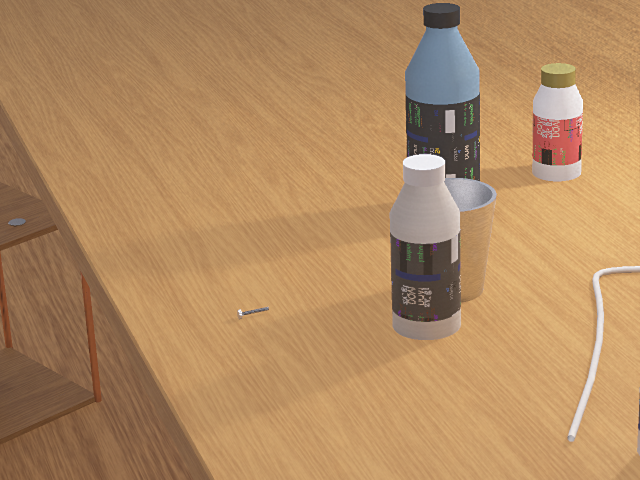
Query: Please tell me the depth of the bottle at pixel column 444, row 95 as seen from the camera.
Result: 4.5 ft or so.
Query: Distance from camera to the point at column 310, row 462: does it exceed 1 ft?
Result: yes
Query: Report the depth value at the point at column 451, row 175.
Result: Roughly 4.6 ft.
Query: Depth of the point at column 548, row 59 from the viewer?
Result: Somewhere near 6.0 ft.
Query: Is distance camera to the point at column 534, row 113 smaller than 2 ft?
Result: no
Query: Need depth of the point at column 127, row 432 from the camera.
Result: It's about 8.6 ft away.
